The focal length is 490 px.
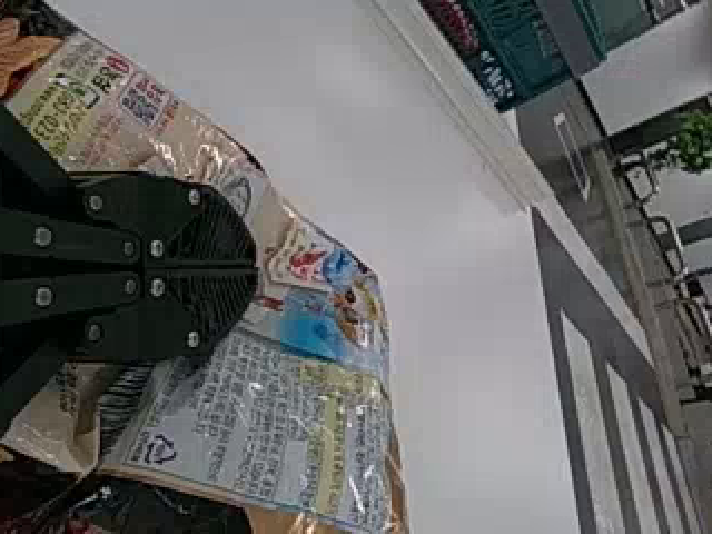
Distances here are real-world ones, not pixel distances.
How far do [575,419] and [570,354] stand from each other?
48.8 cm

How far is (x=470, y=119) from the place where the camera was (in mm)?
531

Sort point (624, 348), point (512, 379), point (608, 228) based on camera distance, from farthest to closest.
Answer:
point (608, 228), point (624, 348), point (512, 379)

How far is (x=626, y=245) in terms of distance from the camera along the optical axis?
6.734 m

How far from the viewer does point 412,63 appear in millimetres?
482

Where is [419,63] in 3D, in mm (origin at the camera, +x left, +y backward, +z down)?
(-65, -485, -207)

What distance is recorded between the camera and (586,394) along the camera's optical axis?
3.079m

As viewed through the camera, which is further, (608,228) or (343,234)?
(608,228)

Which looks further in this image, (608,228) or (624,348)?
(608,228)

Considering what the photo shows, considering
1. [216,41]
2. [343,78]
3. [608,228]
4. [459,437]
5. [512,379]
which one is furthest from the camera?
[608,228]

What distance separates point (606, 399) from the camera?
3.454m

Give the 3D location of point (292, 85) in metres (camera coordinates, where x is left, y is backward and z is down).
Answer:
(0.040, -0.312, -0.116)

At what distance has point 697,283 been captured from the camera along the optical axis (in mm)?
11007

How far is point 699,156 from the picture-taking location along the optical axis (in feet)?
23.688

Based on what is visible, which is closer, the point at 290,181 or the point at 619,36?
the point at 290,181

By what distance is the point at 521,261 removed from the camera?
1.794 ft

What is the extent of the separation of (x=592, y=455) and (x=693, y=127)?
6711 mm

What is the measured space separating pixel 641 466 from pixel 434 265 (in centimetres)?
423.3

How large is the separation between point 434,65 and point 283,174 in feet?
0.937

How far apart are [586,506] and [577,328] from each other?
137.8 centimetres

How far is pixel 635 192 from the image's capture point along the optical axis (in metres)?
8.181

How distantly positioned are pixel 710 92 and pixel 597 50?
897.6cm

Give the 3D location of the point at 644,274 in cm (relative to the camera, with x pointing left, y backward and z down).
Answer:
(-419.3, -664.0, 11.5)
